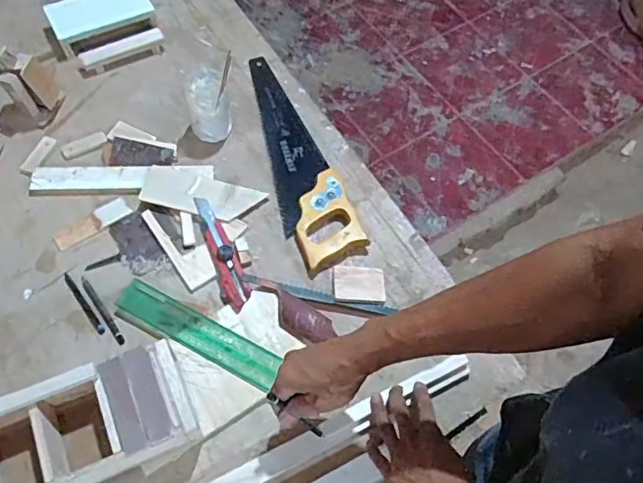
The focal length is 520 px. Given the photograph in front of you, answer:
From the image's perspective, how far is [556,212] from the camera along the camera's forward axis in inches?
64.96

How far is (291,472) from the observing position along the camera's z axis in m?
0.600

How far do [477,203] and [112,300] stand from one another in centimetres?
112.0

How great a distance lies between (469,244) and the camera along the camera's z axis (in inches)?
59.69

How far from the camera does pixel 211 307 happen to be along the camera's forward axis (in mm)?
697

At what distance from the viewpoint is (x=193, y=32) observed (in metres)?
0.953

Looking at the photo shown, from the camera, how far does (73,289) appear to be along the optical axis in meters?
0.695

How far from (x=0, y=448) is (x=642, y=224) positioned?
66.8 cm

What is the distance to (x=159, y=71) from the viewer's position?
0.909m

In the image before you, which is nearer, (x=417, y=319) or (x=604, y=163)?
(x=417, y=319)

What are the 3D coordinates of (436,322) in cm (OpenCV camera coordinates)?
(10.2, 7.1, 45.3)

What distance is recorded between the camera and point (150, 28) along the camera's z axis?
93.3cm

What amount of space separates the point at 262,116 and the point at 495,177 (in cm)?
92.3

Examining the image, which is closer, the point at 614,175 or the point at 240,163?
the point at 240,163

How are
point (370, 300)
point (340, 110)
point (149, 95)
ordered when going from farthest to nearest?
point (340, 110)
point (149, 95)
point (370, 300)

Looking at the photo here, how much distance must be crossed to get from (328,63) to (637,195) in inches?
43.41

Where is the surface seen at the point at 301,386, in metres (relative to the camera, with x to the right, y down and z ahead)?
(-0.020, 0.146, 0.513)

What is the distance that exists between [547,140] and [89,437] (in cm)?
150.8

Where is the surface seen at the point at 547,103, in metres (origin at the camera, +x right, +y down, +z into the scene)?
(0.728, -0.444, 1.692)

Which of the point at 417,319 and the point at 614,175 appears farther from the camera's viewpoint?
the point at 614,175

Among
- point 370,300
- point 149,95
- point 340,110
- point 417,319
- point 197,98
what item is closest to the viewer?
point 417,319

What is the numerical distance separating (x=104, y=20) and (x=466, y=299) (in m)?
0.805

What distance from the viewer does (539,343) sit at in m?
0.428
